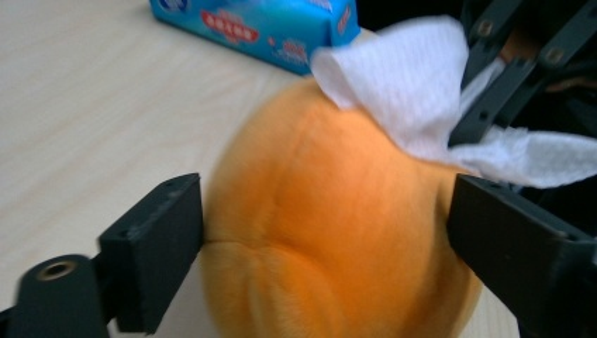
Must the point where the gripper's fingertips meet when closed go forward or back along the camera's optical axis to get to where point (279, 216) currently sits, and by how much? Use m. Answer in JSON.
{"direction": "back", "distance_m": 0.026}

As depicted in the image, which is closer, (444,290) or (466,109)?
(444,290)

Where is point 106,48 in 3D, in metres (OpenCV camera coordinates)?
(-0.170, -0.107, 0.269)

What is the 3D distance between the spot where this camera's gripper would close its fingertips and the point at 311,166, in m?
0.02

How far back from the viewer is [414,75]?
4.45 inches

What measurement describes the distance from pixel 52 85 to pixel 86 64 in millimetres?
35

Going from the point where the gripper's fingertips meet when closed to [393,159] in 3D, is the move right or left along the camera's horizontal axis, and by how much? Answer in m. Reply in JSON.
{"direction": "right", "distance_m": 0.023}

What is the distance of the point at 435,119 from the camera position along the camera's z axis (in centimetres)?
11.0

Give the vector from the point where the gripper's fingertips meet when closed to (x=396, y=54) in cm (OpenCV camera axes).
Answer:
(2.7, -5.0, 0.2)

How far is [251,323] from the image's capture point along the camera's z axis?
0.09m

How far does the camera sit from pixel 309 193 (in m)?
0.10

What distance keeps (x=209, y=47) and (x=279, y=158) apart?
0.823 ft

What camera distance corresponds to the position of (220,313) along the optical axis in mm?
90

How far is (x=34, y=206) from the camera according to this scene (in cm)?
16.2

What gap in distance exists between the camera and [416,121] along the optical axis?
10.8 centimetres

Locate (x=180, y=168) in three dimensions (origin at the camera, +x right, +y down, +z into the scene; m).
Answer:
(-0.076, 0.000, 0.200)

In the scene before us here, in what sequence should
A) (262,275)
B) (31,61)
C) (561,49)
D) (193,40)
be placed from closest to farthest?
(262,275) < (561,49) < (31,61) < (193,40)

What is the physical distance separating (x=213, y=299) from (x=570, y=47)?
153 mm

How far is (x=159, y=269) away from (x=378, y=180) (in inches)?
2.73

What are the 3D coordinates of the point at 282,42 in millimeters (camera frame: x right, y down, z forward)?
(-14, -118, 287)

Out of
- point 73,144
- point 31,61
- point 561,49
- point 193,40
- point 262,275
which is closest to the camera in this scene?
point 262,275

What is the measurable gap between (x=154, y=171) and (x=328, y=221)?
0.15m

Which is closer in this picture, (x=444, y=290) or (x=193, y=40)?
(x=444, y=290)

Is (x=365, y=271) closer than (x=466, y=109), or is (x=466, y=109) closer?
(x=365, y=271)

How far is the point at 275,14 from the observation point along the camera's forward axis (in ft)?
0.90

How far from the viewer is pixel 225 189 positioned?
0.10 meters
